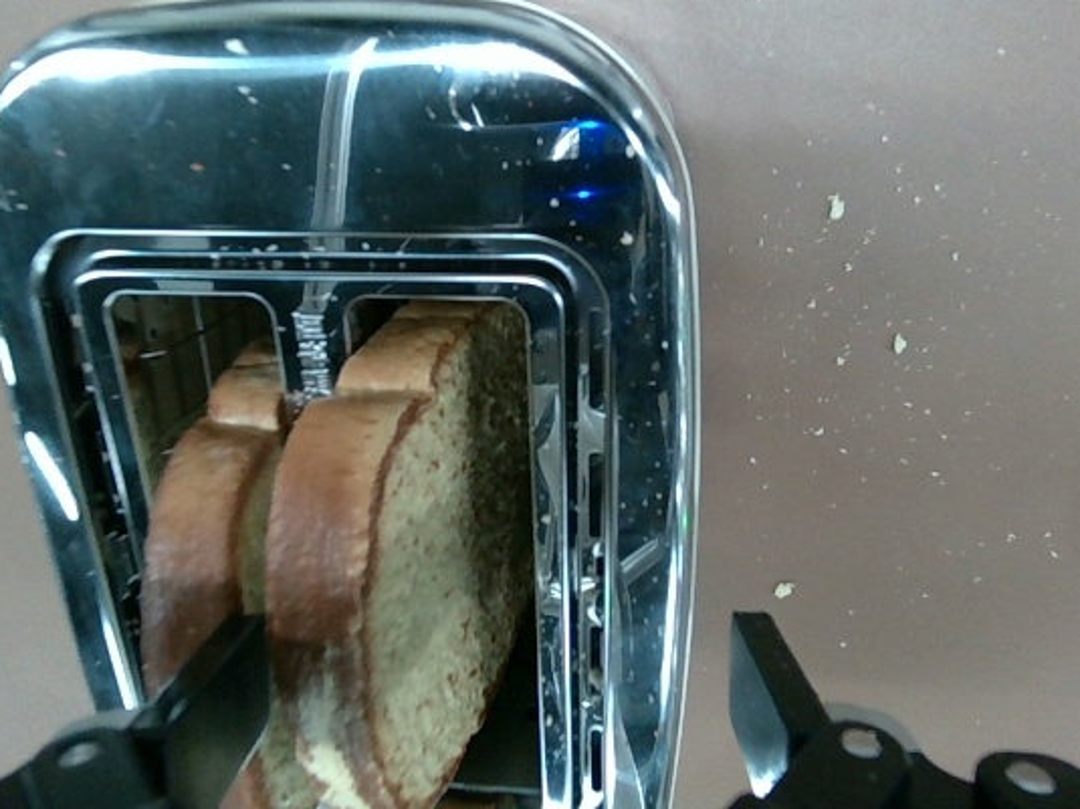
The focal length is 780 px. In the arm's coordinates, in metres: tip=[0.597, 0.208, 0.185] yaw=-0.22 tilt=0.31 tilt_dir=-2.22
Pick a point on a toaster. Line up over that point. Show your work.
Toaster: at (287, 154)
Going straight down, the gripper lands at: (522, 555)
Gap right in the image ≈ -0.037 m
Gap up in the image ≈ 0.097 m
Image right, in the arm's axes = (cos(yaw), sin(yaw)) = (cos(-0.22), sin(-0.22)) = (0.976, -0.218)
Image up, in the arm's axes = (-sin(yaw), cos(yaw)) = (0.218, 0.976)
Move = gap right × image right + gap up × image up = -0.037 × (0.976, -0.218) + 0.097 × (0.218, 0.976) = (-0.015, 0.103) m
New position = tip + move = (0.597, 0.208) + (-0.015, 0.103) = (0.582, 0.311) m
Distance to move = √((-0.015)² + 0.103²) = 0.104 m
Lined up to begin with (within 0.02 m)? 0.104 ≥ 0.02, so no
